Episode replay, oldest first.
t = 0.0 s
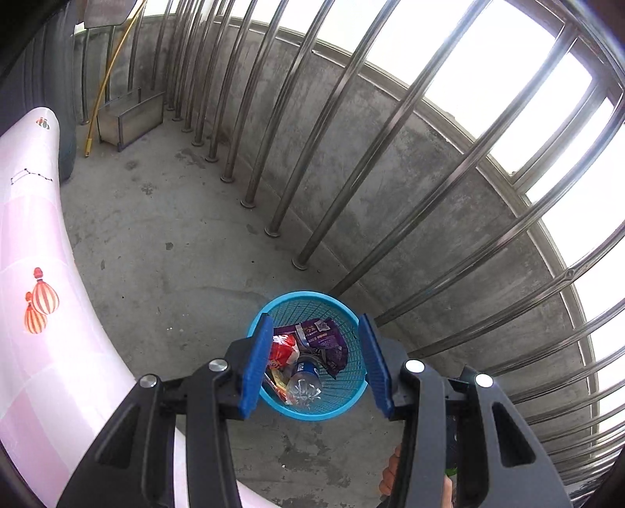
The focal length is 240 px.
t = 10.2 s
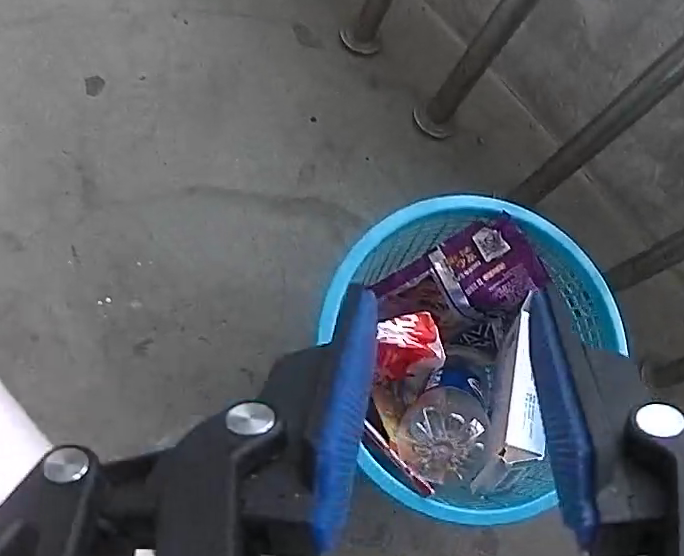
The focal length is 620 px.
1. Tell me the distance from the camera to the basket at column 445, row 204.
47.7cm
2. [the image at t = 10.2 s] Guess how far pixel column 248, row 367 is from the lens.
62.6cm
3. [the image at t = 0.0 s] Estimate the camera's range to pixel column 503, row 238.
34.5cm
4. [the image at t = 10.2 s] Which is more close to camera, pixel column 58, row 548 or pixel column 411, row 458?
pixel column 58, row 548
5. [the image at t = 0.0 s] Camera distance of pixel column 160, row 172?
77.1cm
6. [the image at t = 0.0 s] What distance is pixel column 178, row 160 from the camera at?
83.5cm
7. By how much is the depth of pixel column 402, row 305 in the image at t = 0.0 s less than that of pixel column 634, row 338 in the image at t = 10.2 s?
16.8cm
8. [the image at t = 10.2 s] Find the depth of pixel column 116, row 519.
7.8cm
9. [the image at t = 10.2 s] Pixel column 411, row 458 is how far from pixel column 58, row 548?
42.3cm
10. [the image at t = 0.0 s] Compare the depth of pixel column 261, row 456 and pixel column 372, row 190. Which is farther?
pixel column 372, row 190
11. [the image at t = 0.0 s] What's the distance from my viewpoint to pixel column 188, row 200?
75.9cm
